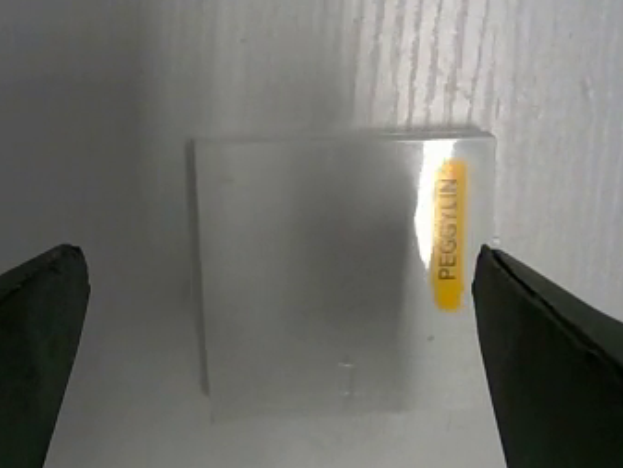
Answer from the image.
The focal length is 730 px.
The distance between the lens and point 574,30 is 7.4 inches.
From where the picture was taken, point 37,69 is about 7.1 inches away.
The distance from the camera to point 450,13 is 7.3 inches.
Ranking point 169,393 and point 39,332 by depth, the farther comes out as point 169,393.
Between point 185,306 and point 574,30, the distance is 5.0 inches.
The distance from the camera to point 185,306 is 7.9 inches.
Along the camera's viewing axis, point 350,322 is 7.7 inches out.
